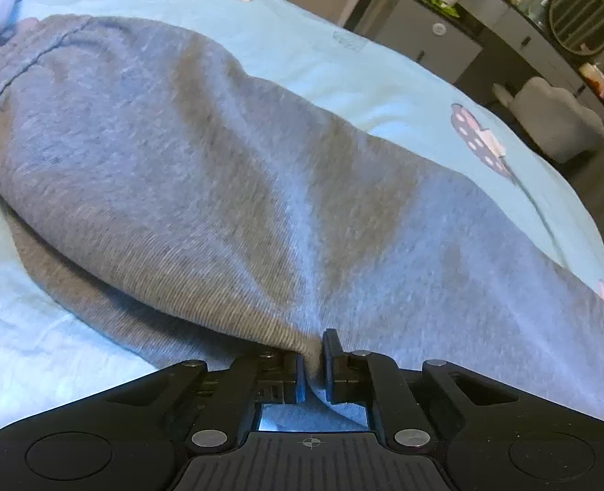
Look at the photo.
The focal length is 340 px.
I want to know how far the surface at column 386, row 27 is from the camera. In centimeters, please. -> Roughly 117.6 cm.
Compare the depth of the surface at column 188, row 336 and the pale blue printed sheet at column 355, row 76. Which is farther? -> The pale blue printed sheet at column 355, row 76.
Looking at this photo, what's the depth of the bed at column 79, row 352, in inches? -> Roughly 5.2 in.
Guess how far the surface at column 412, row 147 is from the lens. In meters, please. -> Roughly 0.341 m.
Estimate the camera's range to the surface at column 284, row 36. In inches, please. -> Roughly 14.6 in.
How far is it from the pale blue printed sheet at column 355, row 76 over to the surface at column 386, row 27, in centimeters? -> Roughly 108.4 cm.
